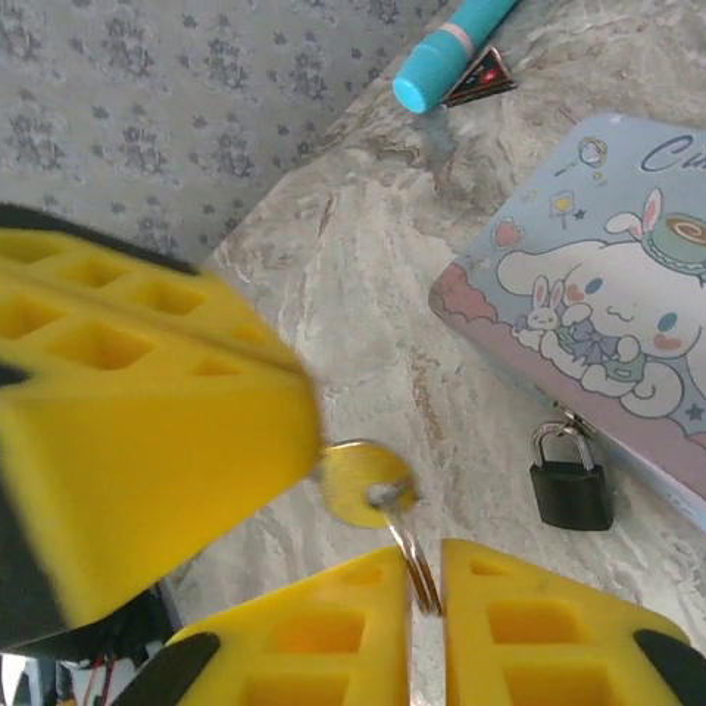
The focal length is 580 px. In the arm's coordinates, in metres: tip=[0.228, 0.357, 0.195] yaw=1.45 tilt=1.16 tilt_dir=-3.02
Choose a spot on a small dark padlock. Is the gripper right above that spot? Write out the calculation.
Small dark padlock: pixel (571, 489)
Going straight down, the gripper lands at: (653, 694)
Offset right in the image ~ -0.010 m
Offset up in the image ~ 0.074 m
Image right, in the arm's axes = (cos(yaw), sin(yaw)) = (cos(1.45), sin(1.45)) = (0.121, 0.993)
Image up, in the arm's axes = (-sin(yaw), cos(yaw)) = (-0.993, 0.121)
Move = offset right * image right + offset up * image up = -0.010 * (0.121, 0.993) + 0.074 * (-0.993, 0.121) = (-0.075, -0.001) m
New position = tip + move = (0.228, 0.357) + (-0.075, -0.001) = (0.153, 0.356) m
Length of the move = sqrt((-0.075)**2 + (-0.001)**2) = 0.075 m
Lined up (within 0.02 m)? 0.075 >= 0.02, so no
